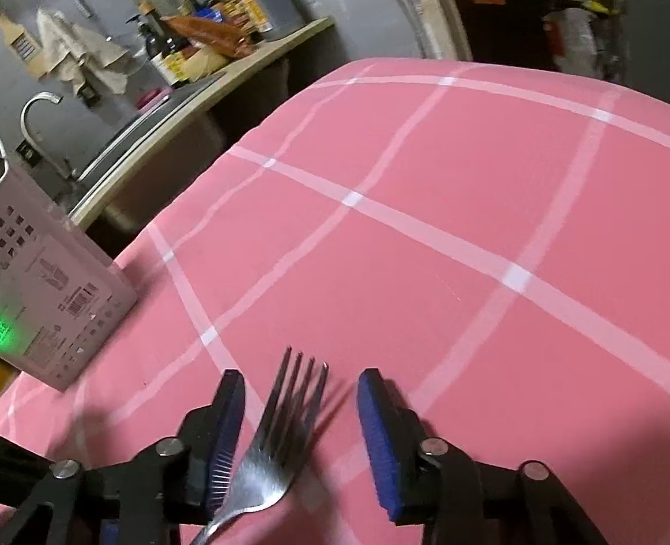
line length the spot at 514,260 to the white perforated utensil holder located at 22,287: 27.2 cm
the spot at 68,241–the spot at 206,483 distance: 19.7 cm
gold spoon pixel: gold spoon not found
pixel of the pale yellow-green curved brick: not in frame
the spot at 319,260 distance from viewpoint: 17.5 cm
